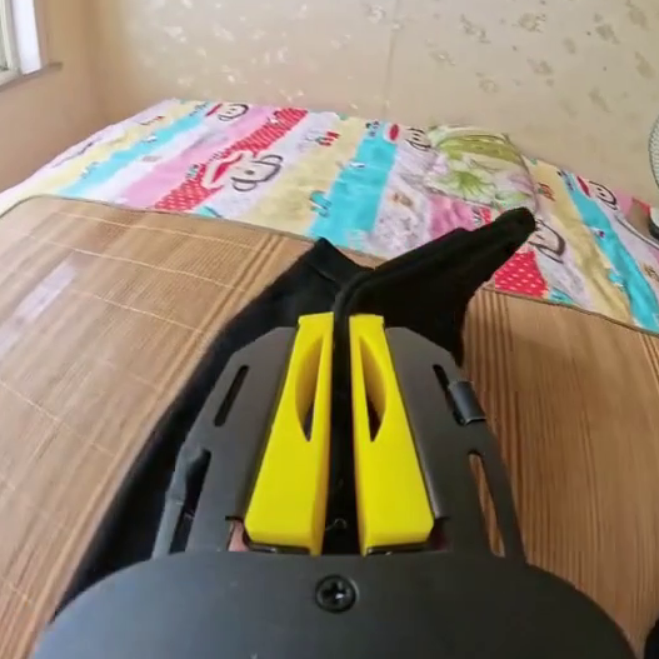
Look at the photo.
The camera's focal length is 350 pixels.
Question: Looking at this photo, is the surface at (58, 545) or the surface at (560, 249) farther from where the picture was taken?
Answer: Between the surface at (58, 545) and the surface at (560, 249), the more distant from the lens is the surface at (560, 249).

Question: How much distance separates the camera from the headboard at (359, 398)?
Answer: This photo doesn't show any headboard.

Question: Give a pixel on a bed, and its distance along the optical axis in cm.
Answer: (259, 154), 78.5 centimetres

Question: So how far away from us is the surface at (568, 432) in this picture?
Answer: The surface at (568, 432) is at a depth of 36.0 centimetres.

